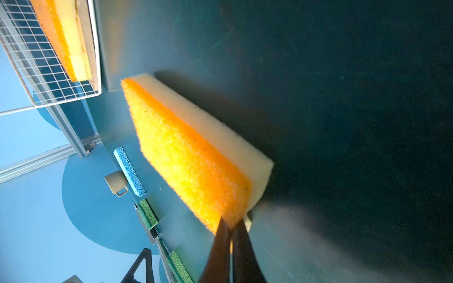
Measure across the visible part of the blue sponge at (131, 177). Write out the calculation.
Actual size ≈ 11.9 cm
Opposite edges: (117, 148), (141, 196)
Apparent size = √((141 - 117)² + (196 - 148)²) = 54 px
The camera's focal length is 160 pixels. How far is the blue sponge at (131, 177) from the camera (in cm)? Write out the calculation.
Distance = focal length · actual size / apparent size = 160 · 11.9 / 54 = 35.3 cm
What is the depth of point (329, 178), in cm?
6.0
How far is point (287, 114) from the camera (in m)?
0.062
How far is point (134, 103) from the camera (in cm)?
11.5
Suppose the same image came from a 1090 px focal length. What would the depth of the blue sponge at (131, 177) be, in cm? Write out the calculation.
Distance = focal length · actual size / apparent size = 1090 · 11.9 / 54 = 240.2 cm
